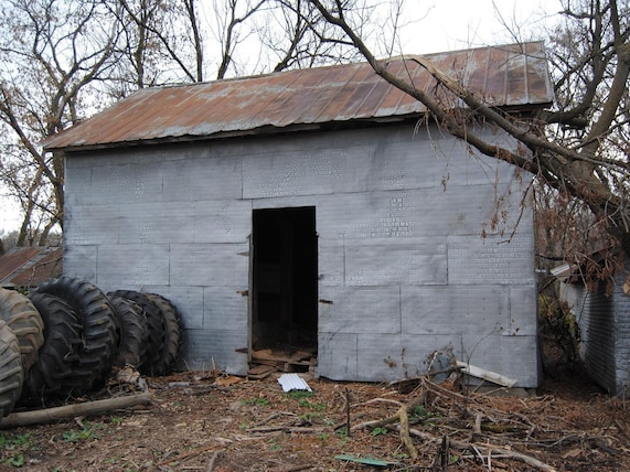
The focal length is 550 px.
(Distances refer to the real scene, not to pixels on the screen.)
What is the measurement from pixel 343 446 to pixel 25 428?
3149 mm

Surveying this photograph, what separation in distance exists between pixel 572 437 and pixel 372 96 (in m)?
5.57

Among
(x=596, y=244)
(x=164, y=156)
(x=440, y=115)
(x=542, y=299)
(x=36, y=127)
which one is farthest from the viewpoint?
(x=36, y=127)

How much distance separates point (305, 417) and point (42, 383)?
2797mm

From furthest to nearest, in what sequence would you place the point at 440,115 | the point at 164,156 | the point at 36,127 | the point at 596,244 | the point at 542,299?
the point at 36,127 > the point at 542,299 > the point at 164,156 > the point at 596,244 > the point at 440,115

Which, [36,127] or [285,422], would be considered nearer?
[285,422]

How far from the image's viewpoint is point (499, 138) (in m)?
7.28

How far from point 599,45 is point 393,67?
19.2 ft

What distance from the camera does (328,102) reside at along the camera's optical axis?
8.72 meters

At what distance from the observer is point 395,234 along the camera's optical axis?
7.61 m

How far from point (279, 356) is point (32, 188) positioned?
59.1 ft

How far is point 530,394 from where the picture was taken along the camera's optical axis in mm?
6939

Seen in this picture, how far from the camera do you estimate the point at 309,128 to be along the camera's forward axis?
7952 millimetres

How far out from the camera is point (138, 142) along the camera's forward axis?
29.0ft

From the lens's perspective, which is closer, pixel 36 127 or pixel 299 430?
pixel 299 430

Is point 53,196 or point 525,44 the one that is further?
point 53,196

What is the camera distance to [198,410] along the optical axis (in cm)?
641

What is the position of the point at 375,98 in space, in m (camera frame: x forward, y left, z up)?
(8.33, -0.91, 2.07)

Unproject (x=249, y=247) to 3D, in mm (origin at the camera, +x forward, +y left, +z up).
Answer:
(8385, 982, -175)

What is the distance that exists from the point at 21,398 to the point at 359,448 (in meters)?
3.70

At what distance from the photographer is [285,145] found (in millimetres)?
8290

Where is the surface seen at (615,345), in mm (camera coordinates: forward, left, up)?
(6971, -3812, -1394)

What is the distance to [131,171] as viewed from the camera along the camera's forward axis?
9131 millimetres
